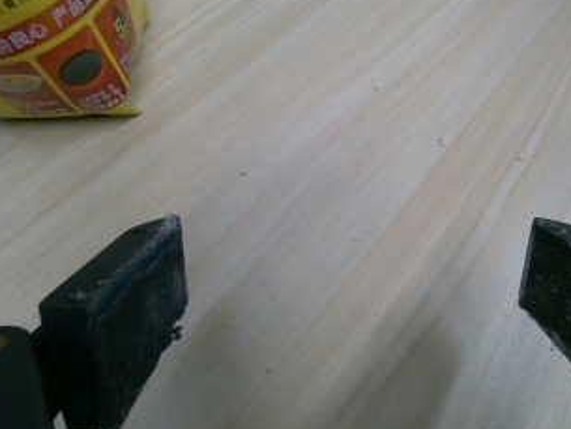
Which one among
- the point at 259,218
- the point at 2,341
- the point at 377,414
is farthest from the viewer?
the point at 259,218

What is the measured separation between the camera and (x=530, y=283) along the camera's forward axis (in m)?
0.082

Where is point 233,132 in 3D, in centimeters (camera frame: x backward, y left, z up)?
(-14.6, 1.8, 2.9)

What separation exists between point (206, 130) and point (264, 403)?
0.298 feet

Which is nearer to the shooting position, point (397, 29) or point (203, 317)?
point (203, 317)

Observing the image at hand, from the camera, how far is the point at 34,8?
100 mm

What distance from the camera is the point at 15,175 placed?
0.136 metres

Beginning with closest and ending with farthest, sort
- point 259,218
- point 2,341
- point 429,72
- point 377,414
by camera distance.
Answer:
point 2,341 → point 377,414 → point 259,218 → point 429,72

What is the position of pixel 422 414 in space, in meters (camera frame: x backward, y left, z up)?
(-0.105, -0.036, -0.053)

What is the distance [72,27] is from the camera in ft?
0.356

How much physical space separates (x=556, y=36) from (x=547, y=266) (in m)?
0.151

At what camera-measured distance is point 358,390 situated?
4.26 inches

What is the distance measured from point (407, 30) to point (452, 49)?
0.83 inches

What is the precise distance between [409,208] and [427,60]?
0.072 meters

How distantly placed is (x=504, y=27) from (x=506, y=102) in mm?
46

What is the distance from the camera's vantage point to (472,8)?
18.0cm

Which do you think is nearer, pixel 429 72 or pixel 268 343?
pixel 268 343

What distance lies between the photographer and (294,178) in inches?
5.41

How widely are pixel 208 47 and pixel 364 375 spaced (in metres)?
0.134

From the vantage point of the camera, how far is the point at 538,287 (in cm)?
8.1

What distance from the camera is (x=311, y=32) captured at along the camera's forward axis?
0.170 m

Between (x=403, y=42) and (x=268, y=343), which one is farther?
(x=403, y=42)

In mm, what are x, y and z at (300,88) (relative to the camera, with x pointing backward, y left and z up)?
(-155, -6, 48)
